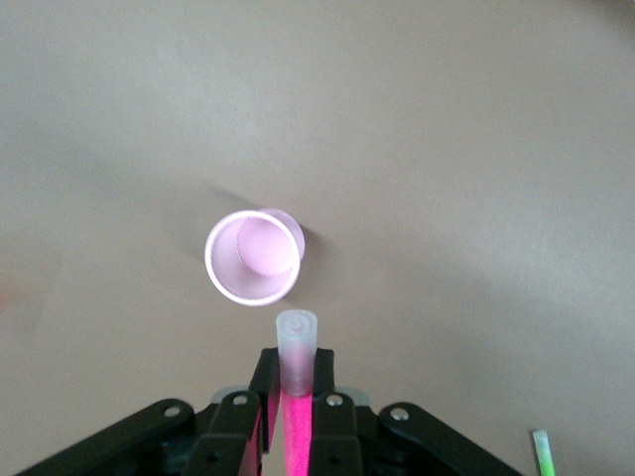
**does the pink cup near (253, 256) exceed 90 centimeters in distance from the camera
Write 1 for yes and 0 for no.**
0

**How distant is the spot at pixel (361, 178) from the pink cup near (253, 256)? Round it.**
Approximately 16 centimeters.

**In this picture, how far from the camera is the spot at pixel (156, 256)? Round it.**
Approximately 47 centimeters.

